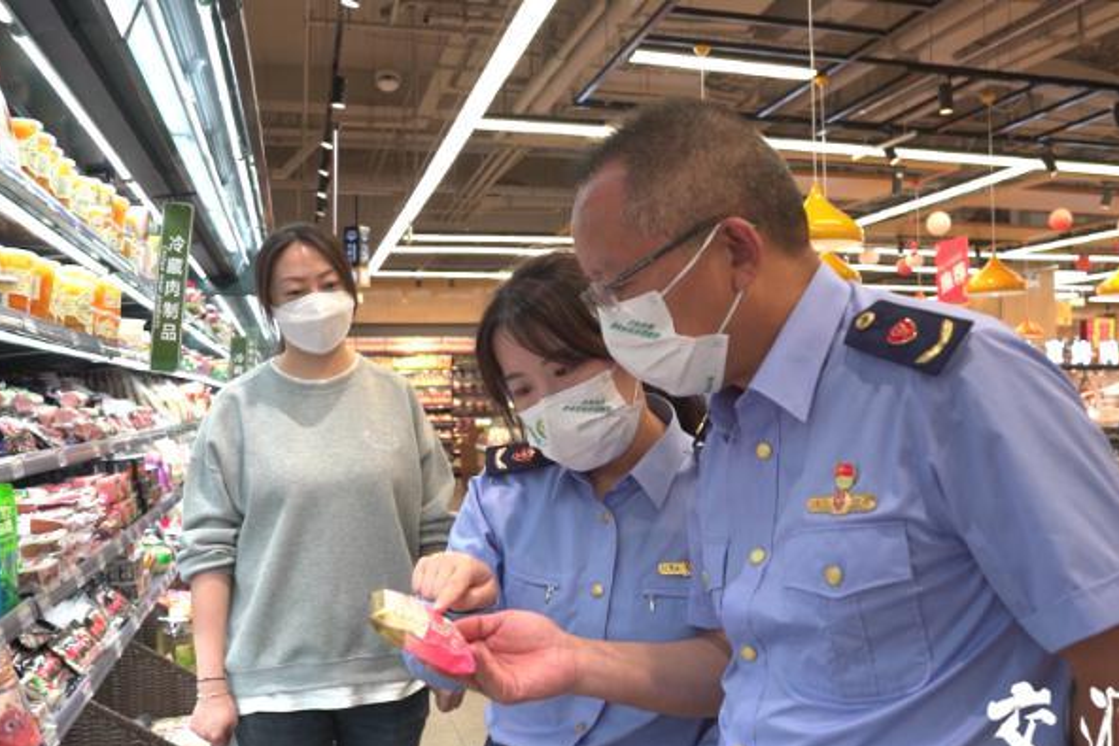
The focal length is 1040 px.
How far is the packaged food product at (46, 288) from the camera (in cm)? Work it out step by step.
Edges: (48, 259), (41, 318)
Real span ~ 16.1 cm
Apparent span = sqrt((48 - 41)**2 + (318 - 259)**2) = 59 px
Distance = focal length * real span / apparent span = 1040 * 16.1 / 59 = 283.8 cm
